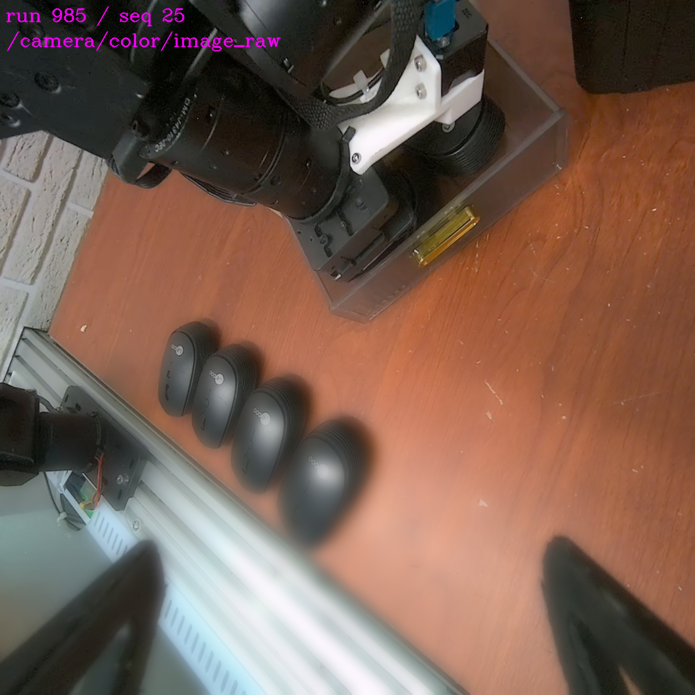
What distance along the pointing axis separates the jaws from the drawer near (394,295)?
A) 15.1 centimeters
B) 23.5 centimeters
B) 23.5 centimeters
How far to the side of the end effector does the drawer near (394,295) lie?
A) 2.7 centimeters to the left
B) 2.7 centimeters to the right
B) 2.7 centimeters to the right
